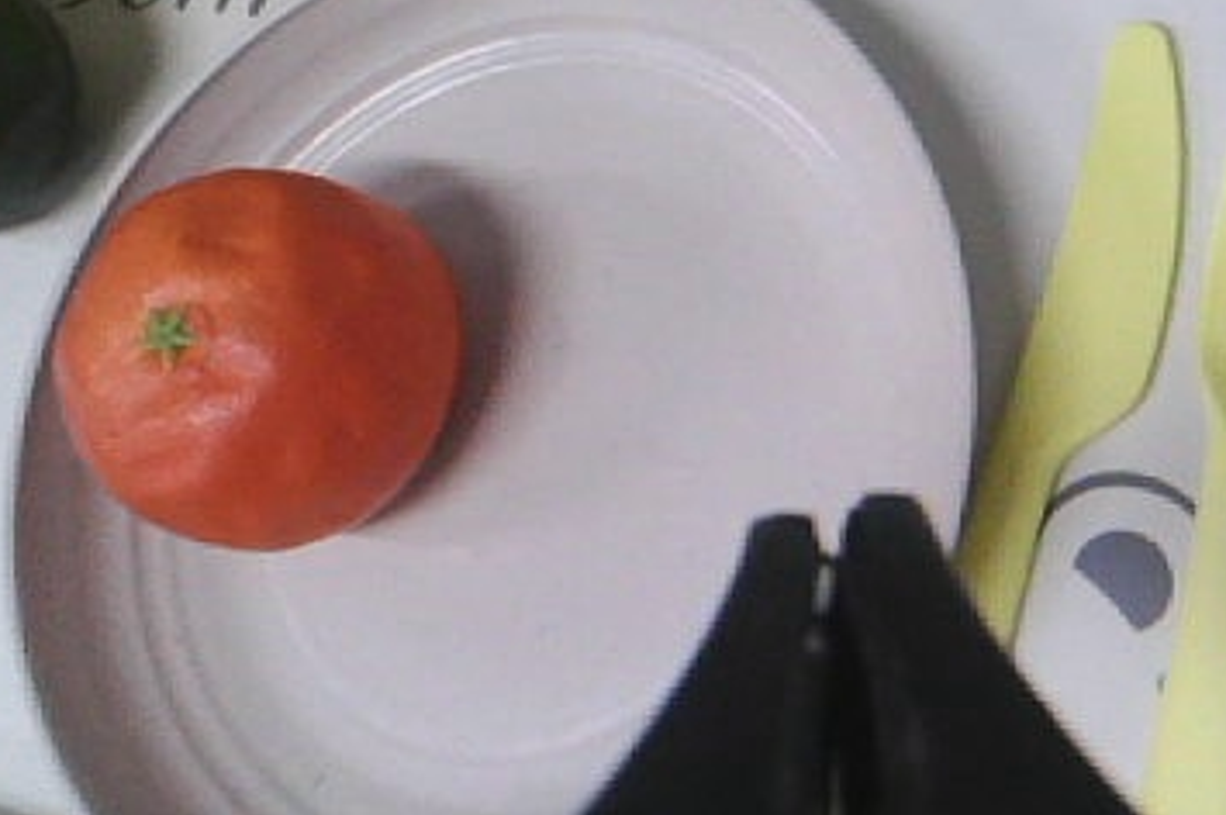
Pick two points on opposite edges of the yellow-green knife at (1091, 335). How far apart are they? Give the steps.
Physical size ≈ 2.2 cm
Edge pixels: (1033, 318), (1155, 355)
Size in the image = √((1155 - 1033)² + (355 - 318)²) = 127 px
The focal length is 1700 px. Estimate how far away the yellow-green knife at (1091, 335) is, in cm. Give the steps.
Distance from the camera = focal length × physical size / size in the image = 1700 × 2.2 / 127 = 29.4 cm
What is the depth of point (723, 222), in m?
0.332
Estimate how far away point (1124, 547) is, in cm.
28.5
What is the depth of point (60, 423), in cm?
34.2
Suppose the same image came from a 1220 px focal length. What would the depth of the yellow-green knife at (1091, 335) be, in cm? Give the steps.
Distance from the camera = focal length × physical size / size in the image = 1220 × 2.2 / 127 = 21.1 cm
